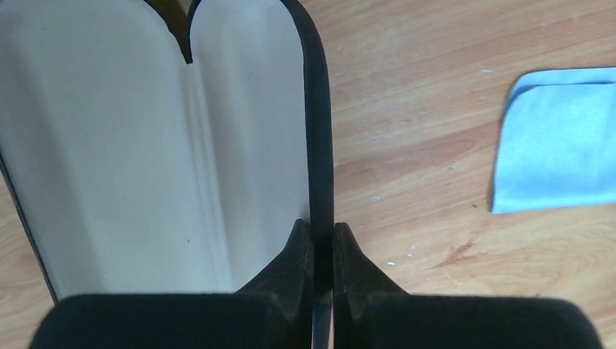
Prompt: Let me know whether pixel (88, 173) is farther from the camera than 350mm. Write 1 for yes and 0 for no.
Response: 0

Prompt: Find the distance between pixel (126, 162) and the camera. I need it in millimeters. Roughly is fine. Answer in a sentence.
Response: Pixel (126, 162) appears at a camera distance of 160mm.

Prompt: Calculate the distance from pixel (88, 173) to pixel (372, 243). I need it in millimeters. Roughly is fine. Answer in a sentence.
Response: A straight line from pixel (88, 173) to pixel (372, 243) would be 132mm long.

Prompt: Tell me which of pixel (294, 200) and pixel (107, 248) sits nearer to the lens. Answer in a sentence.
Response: Of pixel (294, 200) and pixel (107, 248), the lower depth value goes to pixel (294, 200).

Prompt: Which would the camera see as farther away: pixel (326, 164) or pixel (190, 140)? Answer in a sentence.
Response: Of pixel (326, 164) and pixel (190, 140), the one sitting further away is pixel (190, 140).

